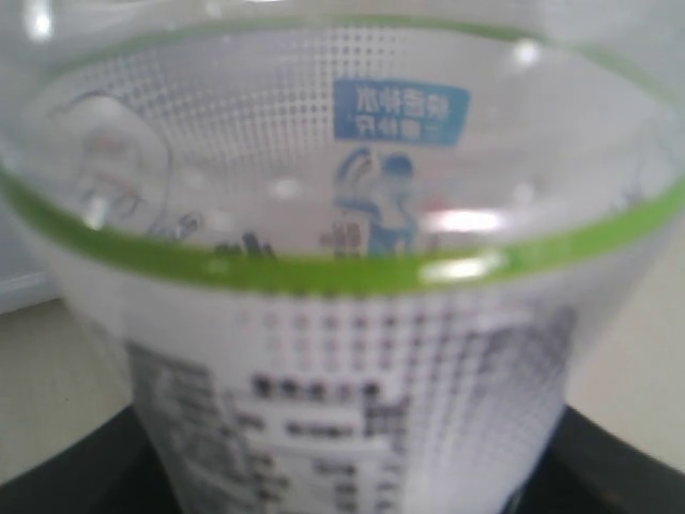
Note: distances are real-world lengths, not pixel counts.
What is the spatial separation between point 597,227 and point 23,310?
0.28m

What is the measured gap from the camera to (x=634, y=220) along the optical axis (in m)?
0.30

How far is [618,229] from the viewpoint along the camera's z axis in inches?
11.58

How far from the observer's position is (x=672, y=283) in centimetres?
27.3

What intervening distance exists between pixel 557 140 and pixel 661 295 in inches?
4.46

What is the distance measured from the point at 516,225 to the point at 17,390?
0.769ft

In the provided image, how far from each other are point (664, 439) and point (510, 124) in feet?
0.64

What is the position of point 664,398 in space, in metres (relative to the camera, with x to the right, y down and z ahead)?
(0.136, 0.070, 0.225)

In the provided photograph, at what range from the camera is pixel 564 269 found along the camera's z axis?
269mm

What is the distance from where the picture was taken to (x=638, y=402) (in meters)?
0.22

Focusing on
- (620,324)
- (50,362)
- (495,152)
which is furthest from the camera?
(495,152)

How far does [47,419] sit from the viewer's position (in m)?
0.17

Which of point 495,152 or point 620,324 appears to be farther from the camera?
point 495,152

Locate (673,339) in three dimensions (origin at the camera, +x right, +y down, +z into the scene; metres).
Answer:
(0.155, 0.050, 0.248)

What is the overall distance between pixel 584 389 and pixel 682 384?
0.161 ft

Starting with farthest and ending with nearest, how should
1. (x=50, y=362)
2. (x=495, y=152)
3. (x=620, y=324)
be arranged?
(x=495, y=152), (x=620, y=324), (x=50, y=362)

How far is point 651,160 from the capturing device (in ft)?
1.07

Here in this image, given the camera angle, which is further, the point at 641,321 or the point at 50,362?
the point at 641,321

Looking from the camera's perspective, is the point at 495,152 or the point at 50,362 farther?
the point at 495,152

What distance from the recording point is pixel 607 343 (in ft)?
0.77

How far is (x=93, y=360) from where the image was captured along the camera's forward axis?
0.596ft

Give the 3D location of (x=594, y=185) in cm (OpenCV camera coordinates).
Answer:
(14.9, -2.8, 31.2)

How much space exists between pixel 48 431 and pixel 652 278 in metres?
0.27
